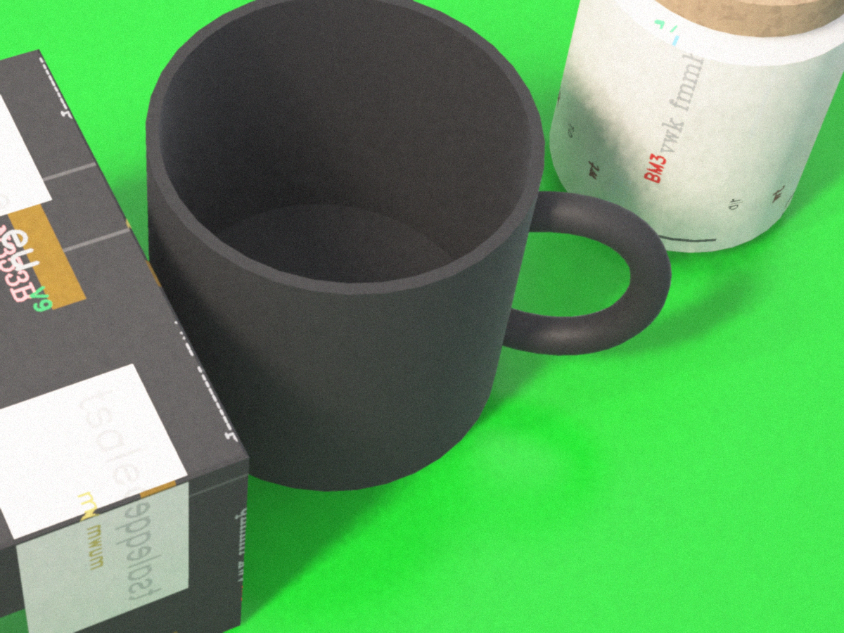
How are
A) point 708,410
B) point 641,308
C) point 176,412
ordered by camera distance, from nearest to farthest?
point 176,412 → point 641,308 → point 708,410

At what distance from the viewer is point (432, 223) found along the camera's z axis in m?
0.528

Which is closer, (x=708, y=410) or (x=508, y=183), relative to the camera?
(x=508, y=183)

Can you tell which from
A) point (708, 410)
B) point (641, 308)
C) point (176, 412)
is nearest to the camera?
point (176, 412)

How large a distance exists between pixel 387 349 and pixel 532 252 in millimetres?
109

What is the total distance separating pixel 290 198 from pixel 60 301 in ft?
0.409

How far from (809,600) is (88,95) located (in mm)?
244

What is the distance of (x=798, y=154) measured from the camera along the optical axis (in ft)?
1.704

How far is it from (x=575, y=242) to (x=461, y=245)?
3.9 cm

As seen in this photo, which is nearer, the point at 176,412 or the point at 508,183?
the point at 176,412

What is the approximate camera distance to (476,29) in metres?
0.587

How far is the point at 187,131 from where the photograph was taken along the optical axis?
47.8 centimetres

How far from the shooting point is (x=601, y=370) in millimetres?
519

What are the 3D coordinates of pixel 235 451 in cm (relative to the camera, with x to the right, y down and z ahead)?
(-3.8, 2.8, 40.2)

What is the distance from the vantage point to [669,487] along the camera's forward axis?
50.0cm

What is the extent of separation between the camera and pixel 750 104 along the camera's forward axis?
488 millimetres

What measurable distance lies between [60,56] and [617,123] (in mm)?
166

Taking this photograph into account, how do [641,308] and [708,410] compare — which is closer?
[641,308]

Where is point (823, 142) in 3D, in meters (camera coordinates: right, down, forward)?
(0.118, -0.051, 0.574)

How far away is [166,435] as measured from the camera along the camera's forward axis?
1.320 feet

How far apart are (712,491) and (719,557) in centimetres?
1.9

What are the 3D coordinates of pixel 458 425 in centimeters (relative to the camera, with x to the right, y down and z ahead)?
(0.9, 2.7, 49.2)

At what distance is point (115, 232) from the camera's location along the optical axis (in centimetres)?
43.1
